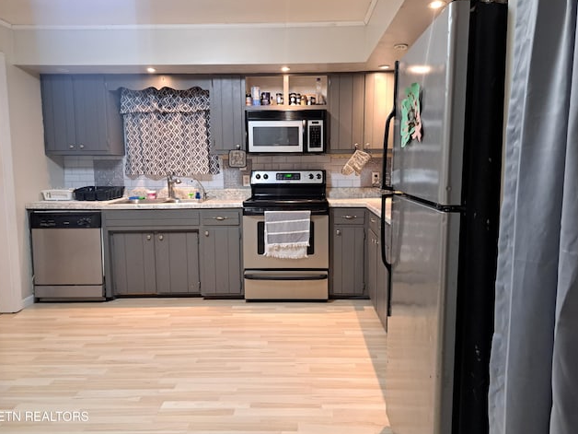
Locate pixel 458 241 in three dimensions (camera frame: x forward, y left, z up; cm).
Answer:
(117, -51, -7)

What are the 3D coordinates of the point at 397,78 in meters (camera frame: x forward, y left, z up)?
(1.75, -0.48, 0.62)

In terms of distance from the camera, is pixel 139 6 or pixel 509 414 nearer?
pixel 509 414

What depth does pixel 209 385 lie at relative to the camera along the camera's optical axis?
2.31 metres

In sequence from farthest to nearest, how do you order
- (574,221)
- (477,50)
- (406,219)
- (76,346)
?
(76,346), (406,219), (477,50), (574,221)

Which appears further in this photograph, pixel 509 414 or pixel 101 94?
pixel 101 94

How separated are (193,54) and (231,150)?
917 millimetres

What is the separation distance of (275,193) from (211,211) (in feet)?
2.29

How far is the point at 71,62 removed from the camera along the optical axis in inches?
138

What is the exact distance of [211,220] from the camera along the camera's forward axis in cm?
368

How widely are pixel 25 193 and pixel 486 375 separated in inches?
156

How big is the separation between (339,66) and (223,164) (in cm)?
154

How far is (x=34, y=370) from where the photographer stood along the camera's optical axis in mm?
2494

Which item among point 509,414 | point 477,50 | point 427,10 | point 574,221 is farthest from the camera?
point 427,10

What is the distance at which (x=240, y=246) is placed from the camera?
3693 mm

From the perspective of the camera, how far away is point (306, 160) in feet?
13.5

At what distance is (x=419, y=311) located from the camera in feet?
4.64

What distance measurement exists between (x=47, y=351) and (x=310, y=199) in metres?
2.47

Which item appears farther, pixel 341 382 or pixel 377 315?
pixel 377 315

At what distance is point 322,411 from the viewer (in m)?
2.06

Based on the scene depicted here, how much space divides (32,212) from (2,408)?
6.69 ft

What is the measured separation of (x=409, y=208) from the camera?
1.53m

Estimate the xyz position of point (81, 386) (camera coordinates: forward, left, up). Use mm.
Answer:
(2315, 1221, -996)
